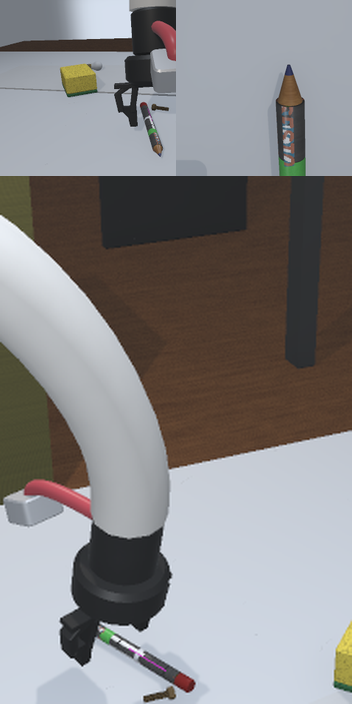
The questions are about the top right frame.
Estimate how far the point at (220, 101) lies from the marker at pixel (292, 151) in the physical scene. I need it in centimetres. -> 3.7 cm
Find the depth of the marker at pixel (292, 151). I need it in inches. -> 4.1 in
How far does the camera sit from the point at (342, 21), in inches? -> 3.8 in
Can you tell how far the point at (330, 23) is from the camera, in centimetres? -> 9.6 cm
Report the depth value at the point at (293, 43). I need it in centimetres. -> 9.9 cm
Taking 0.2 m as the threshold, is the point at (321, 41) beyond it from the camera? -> no
